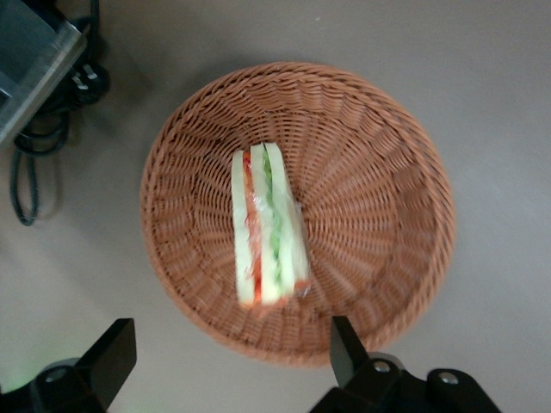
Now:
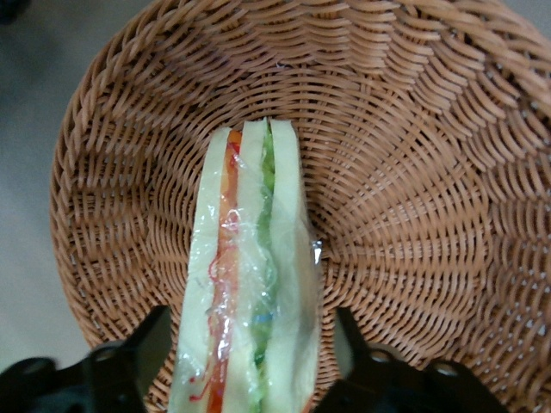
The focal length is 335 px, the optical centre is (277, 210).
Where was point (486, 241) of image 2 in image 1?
[395, 196]
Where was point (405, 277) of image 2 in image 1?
[352, 223]
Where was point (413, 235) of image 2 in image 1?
[353, 198]
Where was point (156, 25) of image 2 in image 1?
[201, 103]
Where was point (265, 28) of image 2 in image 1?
[256, 96]
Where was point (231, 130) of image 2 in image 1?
[243, 151]
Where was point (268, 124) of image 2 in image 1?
[264, 146]
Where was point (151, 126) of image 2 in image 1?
[194, 155]
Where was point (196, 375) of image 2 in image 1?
[247, 268]
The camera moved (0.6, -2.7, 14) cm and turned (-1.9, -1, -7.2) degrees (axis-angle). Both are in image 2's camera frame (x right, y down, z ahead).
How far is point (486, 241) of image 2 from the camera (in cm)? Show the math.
Match in image 1: (395, 196)
Lens distortion: small
Without the rotation = (395, 196) rotated by (1.9, 1, 7.2) degrees = (403, 200)
Parallax in x = 403 - 486 = -83 px
Pixels from centre = 403 - 277 = 126 px
Depth = (focal length * move right - pixels from centre * move ahead) / parallax = (335 * 0.6 - 126 * 14) / (-83) = (201 - 1764) / (-83) = -1563 / (-83) = 18.8 cm
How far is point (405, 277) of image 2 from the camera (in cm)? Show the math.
Match in image 1: (352, 223)
Lens distortion: small
Without the rotation = (352, 223) rotated by (1.9, 1, 7.2) degrees = (357, 222)
Parallax in y = 222 - 277 = -55 px
Pixels from centre = 222 - 210 = 12 px
Depth = (focal length * move down - pixels from centre * move ahead) / parallax = (335 * (-2.7) - 12 * 14) / (-55) = (-904.5 - 168) / (-55) = -1072.5 / (-55) = 19.5 cm
